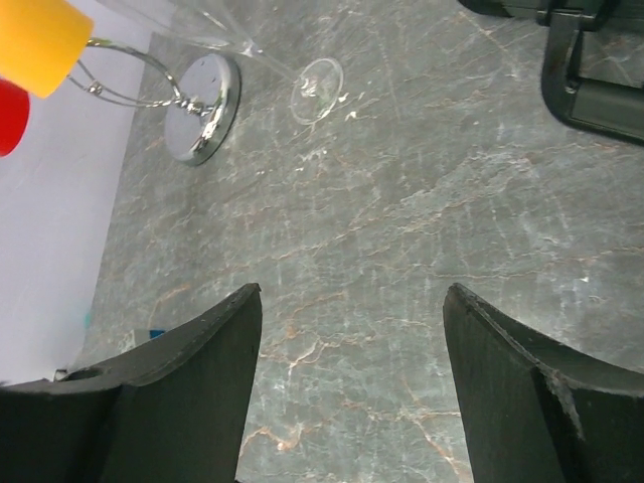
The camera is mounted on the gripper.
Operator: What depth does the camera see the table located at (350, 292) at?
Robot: It's about 34.3 centimetres away.
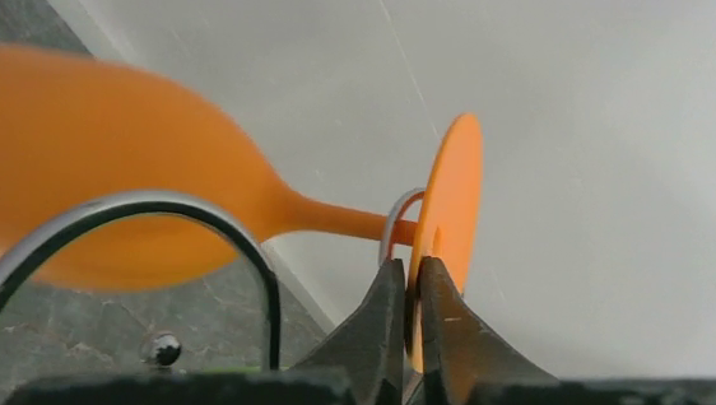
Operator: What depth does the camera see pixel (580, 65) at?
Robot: It's about 38.2 centimetres away.
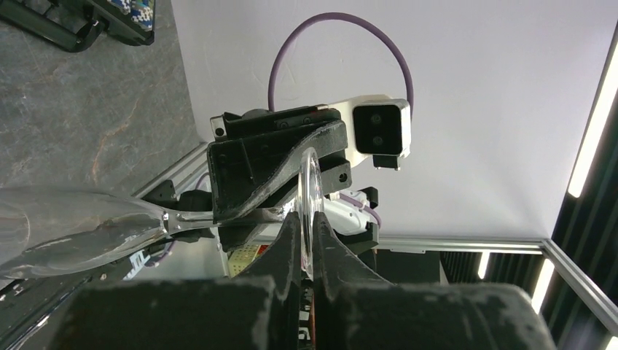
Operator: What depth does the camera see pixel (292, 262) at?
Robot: It's about 8.4 centimetres away.
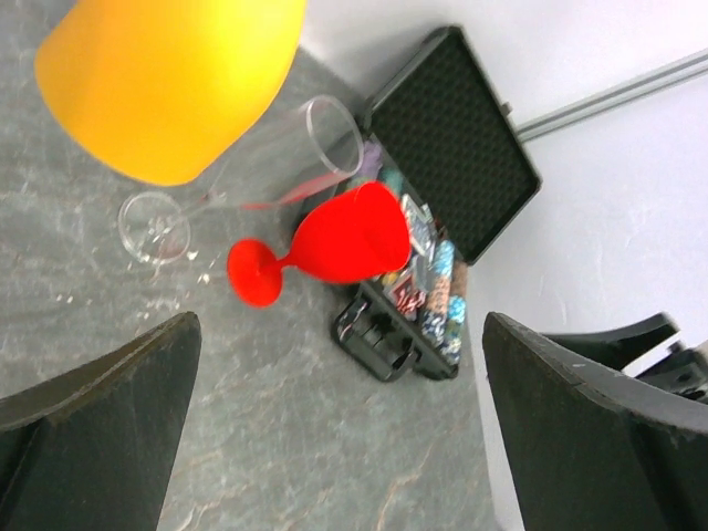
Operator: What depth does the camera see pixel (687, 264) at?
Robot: It's about 74.3 centimetres away.
